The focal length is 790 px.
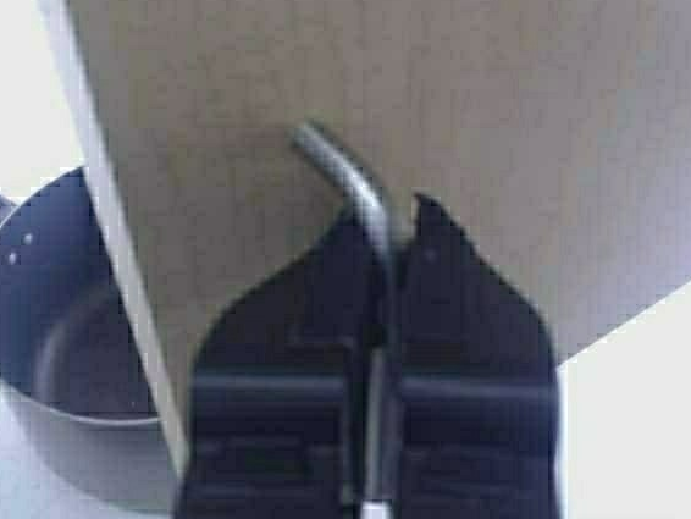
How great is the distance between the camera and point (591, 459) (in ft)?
1.80

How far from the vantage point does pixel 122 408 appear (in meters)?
0.57

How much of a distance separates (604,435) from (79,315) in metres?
0.41

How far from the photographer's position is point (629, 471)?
544mm

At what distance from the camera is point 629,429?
56.7 cm

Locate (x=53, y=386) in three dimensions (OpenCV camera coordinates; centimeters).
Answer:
(-21.5, 9.4, 58.5)

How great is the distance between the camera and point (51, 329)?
2.008 feet

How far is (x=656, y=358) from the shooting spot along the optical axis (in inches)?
24.03

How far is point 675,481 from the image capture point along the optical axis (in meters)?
0.54

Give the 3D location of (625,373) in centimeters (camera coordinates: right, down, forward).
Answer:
(21.8, 8.9, 60.0)

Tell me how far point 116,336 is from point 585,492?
368 mm

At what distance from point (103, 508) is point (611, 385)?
14.79 inches

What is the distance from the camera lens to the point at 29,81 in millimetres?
848

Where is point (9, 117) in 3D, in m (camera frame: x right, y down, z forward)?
(-0.341, -0.144, 0.803)

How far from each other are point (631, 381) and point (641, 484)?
0.09 meters

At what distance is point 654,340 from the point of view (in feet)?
2.04
